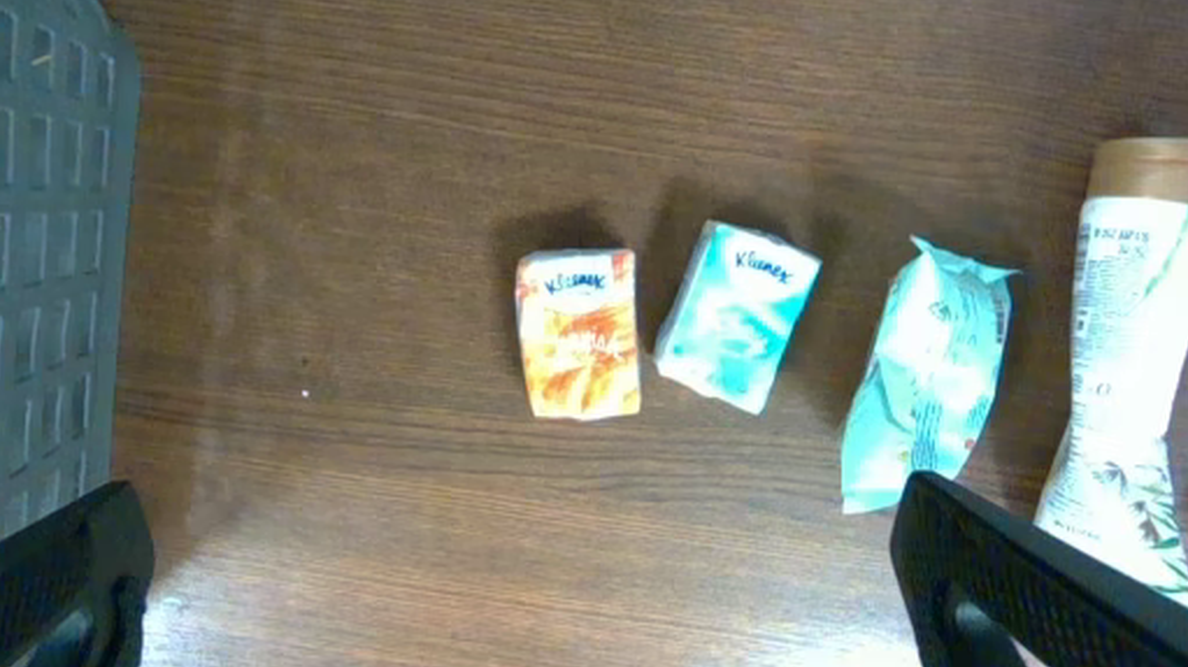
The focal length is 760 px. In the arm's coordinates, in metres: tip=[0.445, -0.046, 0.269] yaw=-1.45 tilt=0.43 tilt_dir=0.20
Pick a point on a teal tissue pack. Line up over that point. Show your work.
Teal tissue pack: at (749, 275)
Going straight down, the gripper lands at: (547, 313)
Offset right in the picture: about 0.090 m
Offset up in the picture: about 0.018 m
Picture right, in the arm's axes = (cos(yaw), sin(yaw)) = (cos(-1.45), sin(-1.45)) = (0.121, -0.993)
Picture up, in the arm's axes = (-sin(yaw), cos(yaw)) = (0.993, 0.121)
Move = offset right * picture right + offset up * picture up = 0.090 * (0.121, -0.993) + 0.018 * (0.993, 0.121) = (0.029, -0.087) m
New position = tip + move = (0.445, -0.046) + (0.029, -0.087) = (0.474, -0.133) m
Length of the move = sqrt(0.029^2 + (-0.087)^2) = 0.092 m
Lined up already (within 0.02 m)? 0.092 >= 0.02, so no
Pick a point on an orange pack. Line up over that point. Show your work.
Orange pack: at (575, 284)
Going straight down, the gripper lands at: (547, 313)
Offset right in the picture: about 0.012 m
Offset up in the picture: about 0.014 m
Picture right, in the arm's axes = (cos(yaw), sin(yaw)) = (cos(-1.45), sin(-1.45)) = (0.121, -0.993)
Picture up, in the arm's axes = (-sin(yaw), cos(yaw)) = (0.993, 0.121)
Move = offset right * picture right + offset up * picture up = 0.012 * (0.121, -0.993) + 0.014 * (0.993, 0.121) = (0.015, -0.010) m
New position = tip + move = (0.445, -0.046) + (0.015, -0.010) = (0.460, -0.056) m
Length of the move = sqrt(0.015^2 + (-0.010)^2) = 0.018 m
Lined up already (within 0.02 m)? 0.018 < 0.02, so yes
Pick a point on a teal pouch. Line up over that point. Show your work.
Teal pouch: at (926, 393)
Going straight down, the gripper lands at: (547, 313)
Offset right in the picture: about 0.163 m
Offset up in the picture: about -0.032 m
Picture right, in the arm's axes = (cos(yaw), sin(yaw)) = (cos(-1.45), sin(-1.45)) = (0.121, -0.993)
Picture up, in the arm's axes = (-sin(yaw), cos(yaw)) = (0.993, 0.121)
Move = offset right * picture right + offset up * picture up = 0.163 * (0.121, -0.993) + (-0.032) * (0.993, 0.121) = (-0.012, -0.166) m
New position = tip + move = (0.445, -0.046) + (-0.012, -0.166) = (0.433, -0.212) m
Length of the move = sqrt((-0.012)^2 + (-0.166)^2) = 0.166 m
Lined up already (within 0.02 m)? 0.166 >= 0.02, so no
